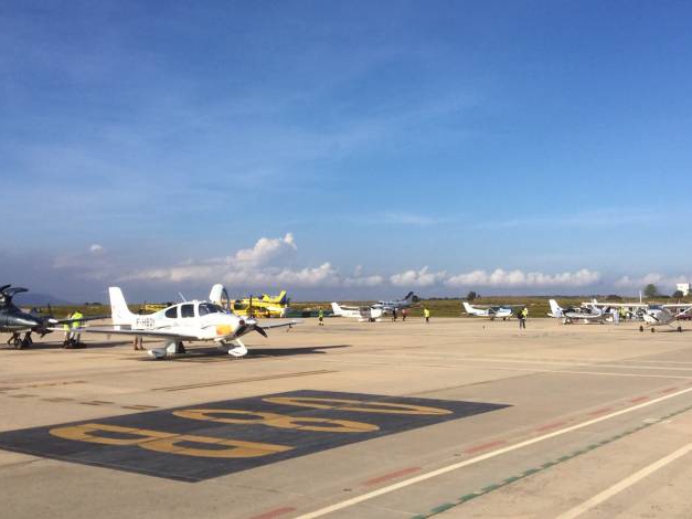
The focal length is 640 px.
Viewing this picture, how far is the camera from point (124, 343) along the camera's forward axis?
121 feet

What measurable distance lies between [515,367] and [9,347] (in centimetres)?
2722

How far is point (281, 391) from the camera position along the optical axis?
1588 centimetres

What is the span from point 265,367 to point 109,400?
8062 mm

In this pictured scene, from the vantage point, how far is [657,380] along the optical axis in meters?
17.3

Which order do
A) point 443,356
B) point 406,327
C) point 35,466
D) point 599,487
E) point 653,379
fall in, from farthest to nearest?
point 406,327 → point 443,356 → point 653,379 → point 35,466 → point 599,487

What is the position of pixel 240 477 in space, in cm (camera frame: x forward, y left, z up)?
(775, 128, -265)

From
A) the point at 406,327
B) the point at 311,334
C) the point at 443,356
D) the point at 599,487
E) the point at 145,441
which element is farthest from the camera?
the point at 406,327

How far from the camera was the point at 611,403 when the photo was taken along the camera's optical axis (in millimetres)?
13283

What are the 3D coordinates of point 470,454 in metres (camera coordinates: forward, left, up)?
(8.82, -1.74, -2.72)

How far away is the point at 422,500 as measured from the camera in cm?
669

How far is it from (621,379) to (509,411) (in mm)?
6991

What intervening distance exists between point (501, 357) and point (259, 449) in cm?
1804

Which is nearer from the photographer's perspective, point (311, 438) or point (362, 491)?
point (362, 491)

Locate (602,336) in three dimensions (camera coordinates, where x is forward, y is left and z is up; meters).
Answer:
(40.73, -16.64, -4.99)

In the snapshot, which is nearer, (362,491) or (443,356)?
(362,491)

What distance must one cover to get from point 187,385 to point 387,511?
11732 millimetres

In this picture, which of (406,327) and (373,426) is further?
(406,327)

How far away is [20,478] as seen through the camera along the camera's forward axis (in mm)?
7850

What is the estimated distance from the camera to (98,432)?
10772 millimetres

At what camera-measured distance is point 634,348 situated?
30.0 metres

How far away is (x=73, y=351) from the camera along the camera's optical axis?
101ft

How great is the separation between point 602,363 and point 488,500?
17637mm
